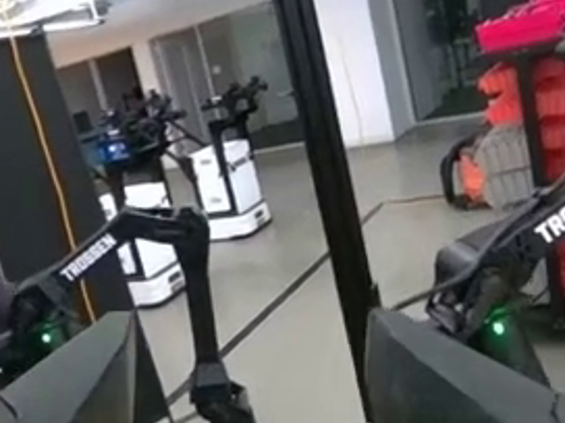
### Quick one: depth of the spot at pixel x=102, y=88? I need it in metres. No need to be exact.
5.49 metres

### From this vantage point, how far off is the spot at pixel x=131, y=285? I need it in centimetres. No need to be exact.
444 centimetres

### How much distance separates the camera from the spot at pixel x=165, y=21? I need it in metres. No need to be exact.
5.70 metres

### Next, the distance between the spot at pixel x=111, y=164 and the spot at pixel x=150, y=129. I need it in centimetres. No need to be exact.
37 centimetres

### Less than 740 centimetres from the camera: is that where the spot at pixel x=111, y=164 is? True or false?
true

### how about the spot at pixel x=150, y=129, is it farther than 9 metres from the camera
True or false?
false

